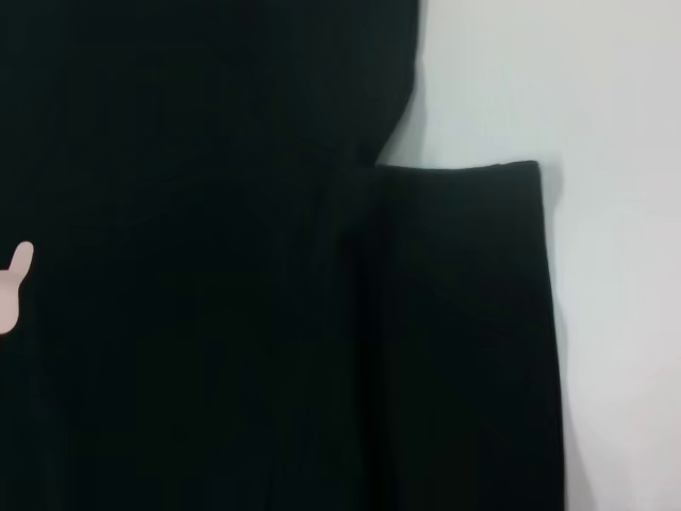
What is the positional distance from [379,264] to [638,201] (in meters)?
0.094

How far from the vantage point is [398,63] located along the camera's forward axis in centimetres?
27.4

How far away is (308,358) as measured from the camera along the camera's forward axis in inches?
9.78

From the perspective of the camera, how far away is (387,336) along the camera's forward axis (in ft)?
0.787

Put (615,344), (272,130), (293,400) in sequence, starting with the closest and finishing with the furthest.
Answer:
(615,344), (293,400), (272,130)

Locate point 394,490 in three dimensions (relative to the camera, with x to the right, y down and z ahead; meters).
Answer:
(0.016, 0.080, 0.224)

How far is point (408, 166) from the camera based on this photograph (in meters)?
0.258

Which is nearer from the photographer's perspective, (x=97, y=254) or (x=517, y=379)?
(x=517, y=379)

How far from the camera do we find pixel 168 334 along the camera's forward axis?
0.905ft

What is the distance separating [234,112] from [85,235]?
0.093m

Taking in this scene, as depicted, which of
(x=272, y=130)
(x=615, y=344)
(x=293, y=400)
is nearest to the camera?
(x=615, y=344)

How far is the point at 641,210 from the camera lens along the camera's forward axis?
0.722 ft

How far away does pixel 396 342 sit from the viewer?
238 mm

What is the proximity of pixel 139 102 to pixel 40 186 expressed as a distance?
0.219ft

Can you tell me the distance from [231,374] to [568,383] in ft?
0.420

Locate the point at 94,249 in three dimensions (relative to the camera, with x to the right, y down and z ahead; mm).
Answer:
(-119, -4, 305)

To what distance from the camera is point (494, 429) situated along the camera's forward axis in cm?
21.6

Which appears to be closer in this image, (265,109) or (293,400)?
(293,400)

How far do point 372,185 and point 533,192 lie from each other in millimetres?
62

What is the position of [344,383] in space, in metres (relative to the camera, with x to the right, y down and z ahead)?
(-0.001, 0.047, 0.239)

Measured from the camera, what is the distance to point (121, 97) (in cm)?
32.8

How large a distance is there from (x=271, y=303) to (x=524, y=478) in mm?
115
